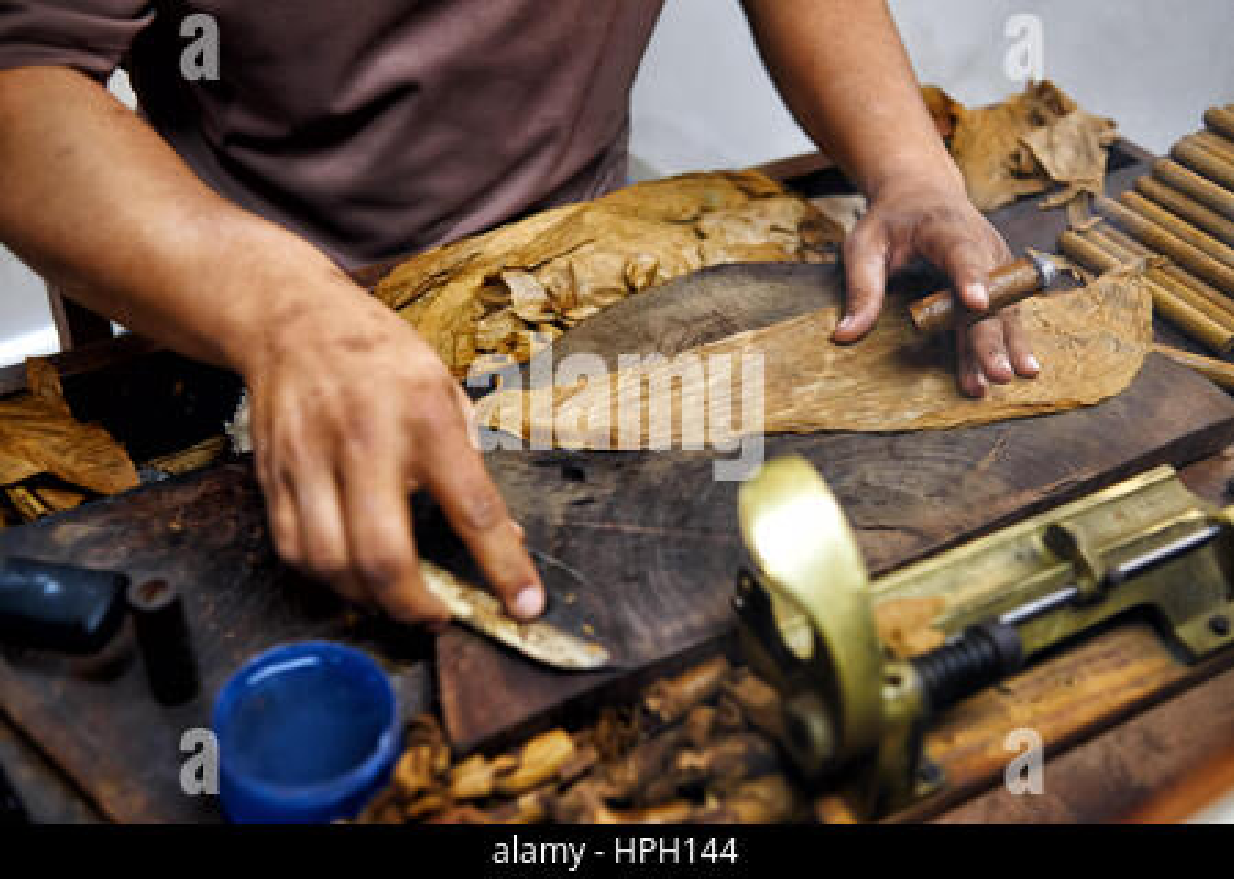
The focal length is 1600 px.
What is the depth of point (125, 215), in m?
0.814
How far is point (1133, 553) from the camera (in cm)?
78.9
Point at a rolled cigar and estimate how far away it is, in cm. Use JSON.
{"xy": [999, 292], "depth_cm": 88.4}
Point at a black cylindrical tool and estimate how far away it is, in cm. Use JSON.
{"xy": [163, 641], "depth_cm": 72.8}
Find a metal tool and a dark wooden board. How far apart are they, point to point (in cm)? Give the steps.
Metal tool: pixel (509, 627), depth ≈ 76.8 cm
Dark wooden board: pixel (861, 473), depth ≈ 86.2 cm
Offset in the image plane ≈ 19.7 cm
Depth offset = 86.2 - 76.8 = 9.4 cm
Distance = √(offset in the image plane² + depth offset²) = √(19.7² + 9.4²) = 21.8 cm
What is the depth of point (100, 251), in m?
0.818
